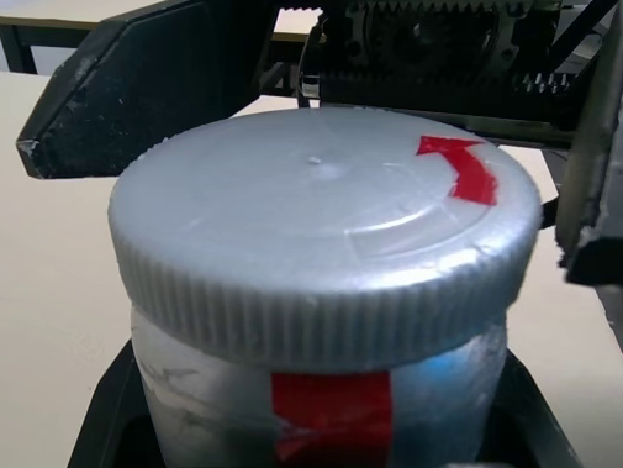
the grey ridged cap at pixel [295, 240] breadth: 2.1 inches
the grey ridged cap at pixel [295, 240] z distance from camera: 2.3 inches
